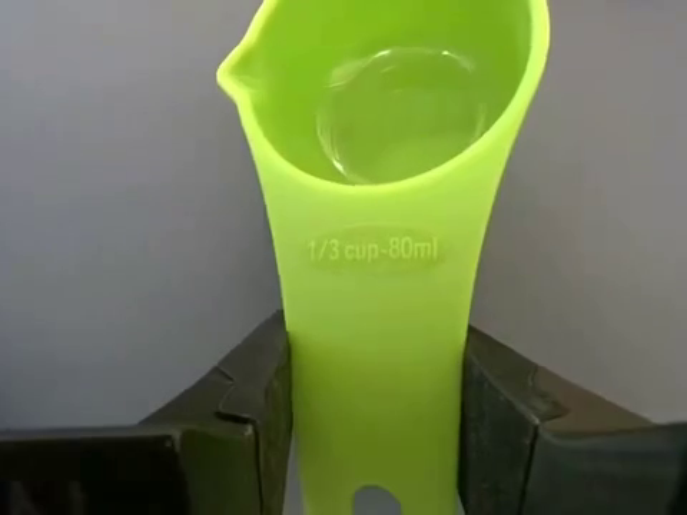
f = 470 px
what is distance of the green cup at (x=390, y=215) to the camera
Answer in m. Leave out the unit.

0.084

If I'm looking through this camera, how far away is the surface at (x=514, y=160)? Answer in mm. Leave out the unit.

138

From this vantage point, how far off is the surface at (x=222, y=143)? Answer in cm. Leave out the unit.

14.8

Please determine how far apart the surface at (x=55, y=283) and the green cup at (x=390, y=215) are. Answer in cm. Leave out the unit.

11.7

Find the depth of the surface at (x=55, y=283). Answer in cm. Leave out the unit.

14.4

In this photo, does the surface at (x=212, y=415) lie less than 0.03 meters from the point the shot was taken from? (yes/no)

no

